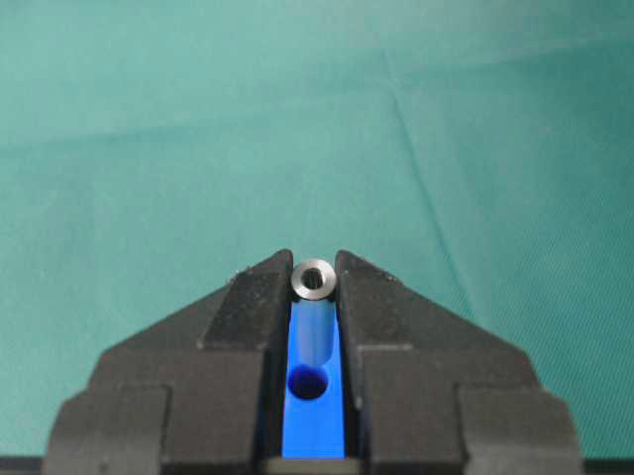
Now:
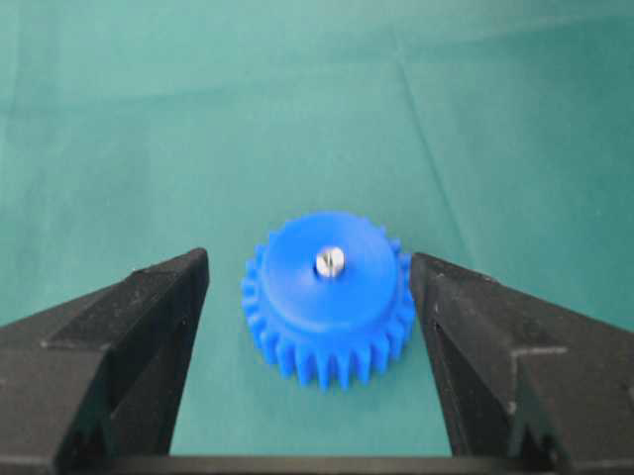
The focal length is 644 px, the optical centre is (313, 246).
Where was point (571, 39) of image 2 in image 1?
[591, 64]
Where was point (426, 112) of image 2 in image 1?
[424, 154]
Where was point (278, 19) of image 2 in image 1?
[252, 41]
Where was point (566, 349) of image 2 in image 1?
on the gripper
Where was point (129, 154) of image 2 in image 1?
[73, 208]
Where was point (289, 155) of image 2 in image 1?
[263, 209]
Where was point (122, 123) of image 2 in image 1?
[66, 168]
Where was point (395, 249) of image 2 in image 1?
hidden
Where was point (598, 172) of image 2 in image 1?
[630, 229]
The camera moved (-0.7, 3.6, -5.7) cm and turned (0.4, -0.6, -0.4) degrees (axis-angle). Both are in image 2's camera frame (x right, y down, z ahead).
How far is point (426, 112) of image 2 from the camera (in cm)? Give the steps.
In image 1: (424, 154)
Lens distortion: small
Without the rotation = (424, 154) rotated by (-0.4, 0.6, 0.4) degrees = (431, 159)
Disparity in y = 159 − 112 = 47 px
Pixels from centre = 159 − 246 = -87 px
Depth = (focal length × move down − pixels from centre × move ahead) ÷ disparity = (644 × 3.6 − (-87) × (-5.7)) ÷ 47 = (2318.4 − 495.9) ÷ 47 = 1822.5 ÷ 47 = 38.8 cm
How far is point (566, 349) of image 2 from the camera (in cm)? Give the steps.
In image 1: it moves with the camera, so can't triangulate
Depth ≈ 9.7 cm
